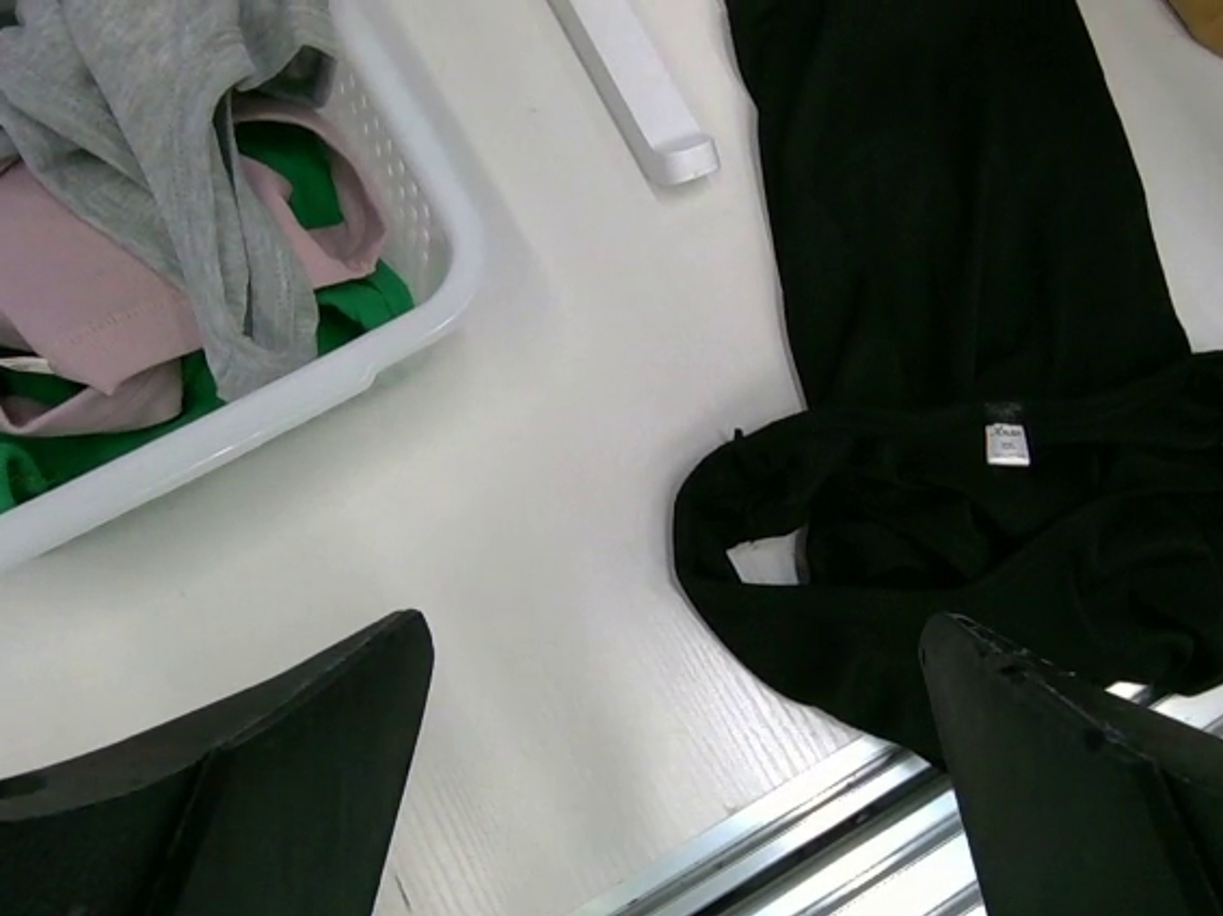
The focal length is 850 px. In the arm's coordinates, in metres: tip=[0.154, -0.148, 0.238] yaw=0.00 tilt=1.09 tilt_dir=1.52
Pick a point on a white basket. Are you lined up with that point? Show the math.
White basket: at (392, 113)
Spot straight below the gripper: (633, 686)
Error right in the image ≈ -0.100 m
Error up in the image ≈ 0.202 m
Image right, in the arm's axes = (cos(yaw), sin(yaw)) = (cos(0.00), sin(0.00)) = (1.000, 0.000)
Image up, in the arm's axes = (-sin(yaw), cos(yaw)) = (0.000, 1.000)
Move = error right · image right + error up · image up = -0.100 · (1.000, 0.000) + 0.202 · (0.000, 1.000) = (-0.100, 0.202) m
Target = tip + move = (0.154, -0.148) + (-0.100, 0.202) = (0.054, 0.054) m
Distance to move = √((-0.100)² + 0.202²) = 0.225 m
Lined up (within 0.02 m)? 0.225 ≥ 0.02, so no
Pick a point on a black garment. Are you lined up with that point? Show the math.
Black garment: at (973, 271)
Spot straight below the gripper: (633, 686)
Error right in the image ≈ 0.156 m
Error up in the image ≈ 0.200 m
Image right, in the arm's axes = (cos(yaw), sin(yaw)) = (cos(0.00), sin(0.00)) = (1.000, 0.000)
Image up, in the arm's axes = (-sin(yaw), cos(yaw)) = (0.000, 1.000)
Move = error right · image right + error up · image up = 0.156 · (1.000, 0.000) + 0.200 · (0.000, 1.000) = (0.156, 0.200) m
Target = tip + move = (0.154, -0.148) + (0.156, 0.200) = (0.310, 0.052) m
Distance to move = √(0.156² + 0.200²) = 0.254 m
Lined up (within 0.02 m)? 0.254 ≥ 0.02, so no
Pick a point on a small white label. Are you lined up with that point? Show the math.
Small white label: at (1005, 441)
Spot straight below the gripper: (633, 686)
Error right in the image ≈ 0.164 m
Error up in the image ≈ 0.112 m
Image right, in the arm's axes = (cos(yaw), sin(yaw)) = (cos(0.00), sin(0.00)) = (1.000, 0.000)
Image up, in the arm's axes = (-sin(yaw), cos(yaw)) = (0.000, 1.000)
Move = error right · image right + error up · image up = 0.164 · (1.000, 0.000) + 0.112 · (0.000, 1.000) = (0.164, 0.112) m
Target = tip + move = (0.154, -0.148) + (0.164, 0.112) = (0.318, -0.036) m
Distance to move = √(0.164² + 0.112²) = 0.199 m
Lined up (within 0.02 m)? 0.199 ≥ 0.02, so no
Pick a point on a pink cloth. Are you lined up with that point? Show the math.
Pink cloth: at (83, 307)
Spot straight below the gripper: (633, 686)
Error right in the image ≈ -0.203 m
Error up in the image ≈ 0.124 m
Image right, in the arm's axes = (cos(yaw), sin(yaw)) = (cos(0.00), sin(0.00)) = (1.000, 0.000)
Image up, in the arm's axes = (-sin(yaw), cos(yaw)) = (0.000, 1.000)
Move = error right · image right + error up · image up = -0.203 · (1.000, 0.000) + 0.124 · (0.000, 1.000) = (-0.203, 0.124) m
Target = tip + move = (0.154, -0.148) + (-0.203, 0.124) = (-0.049, -0.024) m
Distance to move = √((-0.203)² + 0.124²) = 0.238 m
Lined up (within 0.02 m)? 0.238 ≥ 0.02, so no
